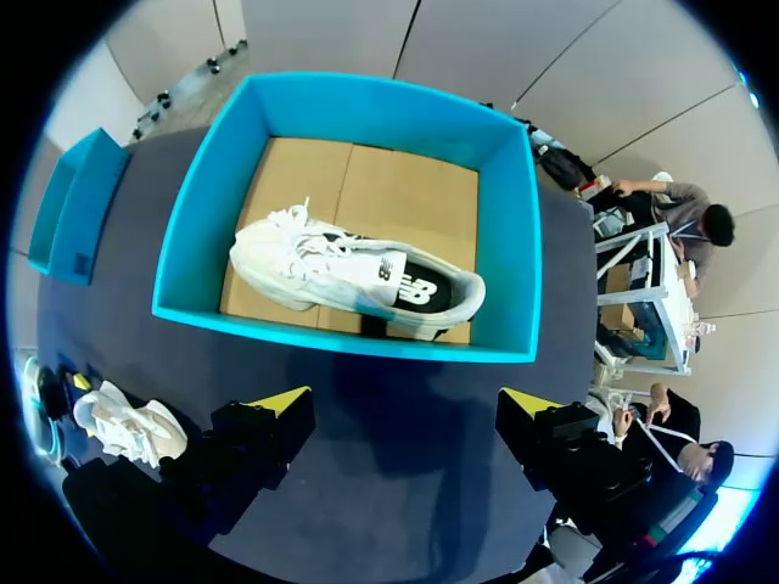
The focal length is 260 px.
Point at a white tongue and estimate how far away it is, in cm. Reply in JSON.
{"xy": [374, 270], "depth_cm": 23.5}
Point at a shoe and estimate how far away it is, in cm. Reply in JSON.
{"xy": [298, 260], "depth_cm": 22.8}
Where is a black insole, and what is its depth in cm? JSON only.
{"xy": [426, 288], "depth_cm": 29.8}
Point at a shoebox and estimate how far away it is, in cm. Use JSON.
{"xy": [412, 124], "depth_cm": 29.5}
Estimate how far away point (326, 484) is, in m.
0.29
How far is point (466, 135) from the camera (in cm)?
30.2
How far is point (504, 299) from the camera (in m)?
0.29
